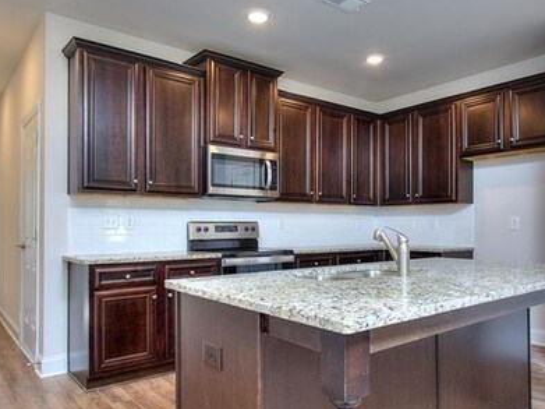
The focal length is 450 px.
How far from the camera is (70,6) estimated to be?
333 cm

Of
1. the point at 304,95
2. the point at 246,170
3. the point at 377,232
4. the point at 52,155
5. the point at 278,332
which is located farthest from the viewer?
the point at 304,95

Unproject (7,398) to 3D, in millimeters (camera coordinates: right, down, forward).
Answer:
(-1662, 1225, 2903)

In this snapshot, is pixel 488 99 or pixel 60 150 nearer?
pixel 60 150

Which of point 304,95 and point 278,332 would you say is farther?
point 304,95

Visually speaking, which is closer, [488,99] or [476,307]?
[476,307]

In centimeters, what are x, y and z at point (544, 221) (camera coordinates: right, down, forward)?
(249, 15, 397)

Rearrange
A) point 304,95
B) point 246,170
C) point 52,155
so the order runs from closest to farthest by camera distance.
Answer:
point 52,155, point 246,170, point 304,95

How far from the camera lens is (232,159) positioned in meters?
3.96

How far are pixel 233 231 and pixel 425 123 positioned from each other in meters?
2.33

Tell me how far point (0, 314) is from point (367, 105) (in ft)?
16.6

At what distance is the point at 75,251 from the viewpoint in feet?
11.6

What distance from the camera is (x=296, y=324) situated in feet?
3.98

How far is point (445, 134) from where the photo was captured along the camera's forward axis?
4528mm

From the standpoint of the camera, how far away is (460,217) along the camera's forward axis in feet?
15.5

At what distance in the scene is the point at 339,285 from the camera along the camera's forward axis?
1.61 m

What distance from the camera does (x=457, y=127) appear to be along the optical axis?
4415 millimetres

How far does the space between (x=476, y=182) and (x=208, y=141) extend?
2.77m

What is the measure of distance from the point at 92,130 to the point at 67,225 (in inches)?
29.6

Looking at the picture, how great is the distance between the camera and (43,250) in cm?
339

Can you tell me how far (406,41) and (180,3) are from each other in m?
1.85

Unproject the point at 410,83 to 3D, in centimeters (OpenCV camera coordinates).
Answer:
(152, -132, 491)

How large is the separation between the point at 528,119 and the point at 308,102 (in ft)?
6.81
